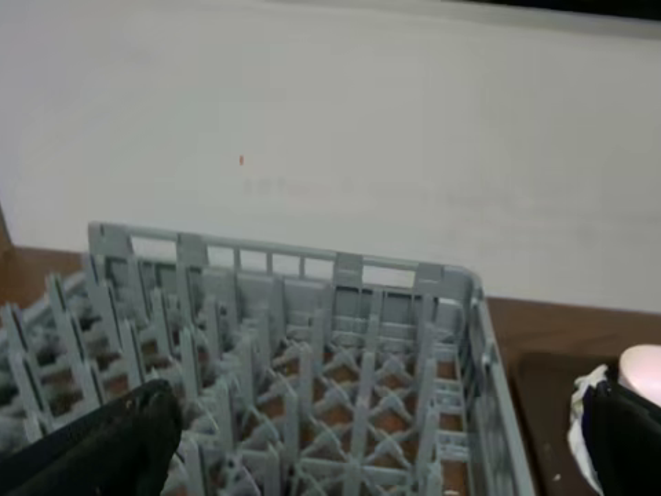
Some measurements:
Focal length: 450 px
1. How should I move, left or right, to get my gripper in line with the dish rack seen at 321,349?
left
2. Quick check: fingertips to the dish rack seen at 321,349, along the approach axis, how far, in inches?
12.4 inches
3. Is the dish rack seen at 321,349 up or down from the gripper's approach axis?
down
